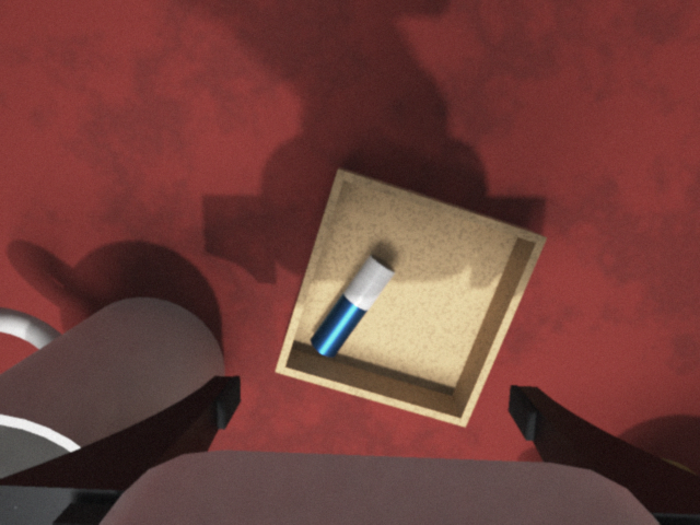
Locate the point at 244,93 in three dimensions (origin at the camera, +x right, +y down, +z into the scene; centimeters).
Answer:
(-4.6, -7.3, 20.0)

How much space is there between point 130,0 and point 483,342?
213 millimetres

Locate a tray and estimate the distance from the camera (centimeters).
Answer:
(422,306), 22.0 centimeters

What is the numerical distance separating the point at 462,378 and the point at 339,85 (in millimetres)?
148

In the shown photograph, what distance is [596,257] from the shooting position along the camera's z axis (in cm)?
21.8

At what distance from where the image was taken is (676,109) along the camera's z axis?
0.202m

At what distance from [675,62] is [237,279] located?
21.6 cm

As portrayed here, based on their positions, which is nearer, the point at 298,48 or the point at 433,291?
the point at 298,48

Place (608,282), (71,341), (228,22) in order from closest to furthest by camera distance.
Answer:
1. (71,341)
2. (228,22)
3. (608,282)

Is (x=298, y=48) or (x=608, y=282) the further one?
(x=608, y=282)

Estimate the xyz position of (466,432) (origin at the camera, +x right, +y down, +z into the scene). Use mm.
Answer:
(61, 89, 240)

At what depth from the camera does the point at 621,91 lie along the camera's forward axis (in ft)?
0.656

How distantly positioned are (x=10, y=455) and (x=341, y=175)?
0.170 m

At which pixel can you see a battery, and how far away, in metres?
[352,305], 0.205 metres

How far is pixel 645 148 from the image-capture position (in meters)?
0.206

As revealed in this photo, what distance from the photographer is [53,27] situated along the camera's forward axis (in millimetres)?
194

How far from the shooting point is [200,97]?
20.0cm

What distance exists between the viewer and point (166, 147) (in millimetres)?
205

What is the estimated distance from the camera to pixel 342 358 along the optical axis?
8.92 inches

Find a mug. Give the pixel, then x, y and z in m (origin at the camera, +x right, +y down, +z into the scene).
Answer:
(98,376), at (-0.083, 0.038, 0.153)
